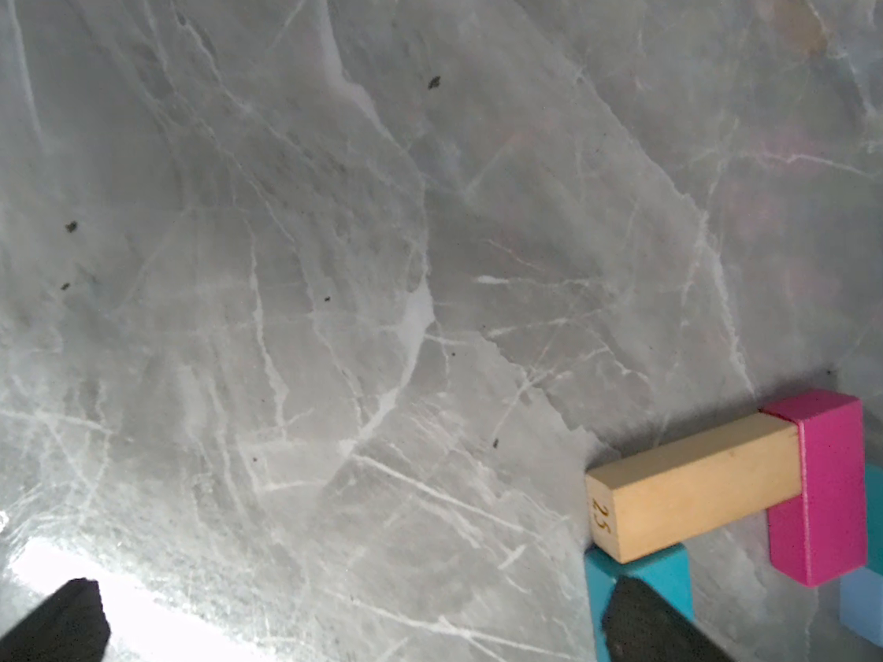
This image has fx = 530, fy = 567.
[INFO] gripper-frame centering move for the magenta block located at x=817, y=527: right: 16 centimetres and down: 6 centimetres
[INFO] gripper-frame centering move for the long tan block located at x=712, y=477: right: 11 centimetres and down: 4 centimetres
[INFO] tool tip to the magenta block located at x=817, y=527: 19 centimetres
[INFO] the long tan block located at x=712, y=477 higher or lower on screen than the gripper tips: higher
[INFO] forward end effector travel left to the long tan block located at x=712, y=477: 7 centimetres
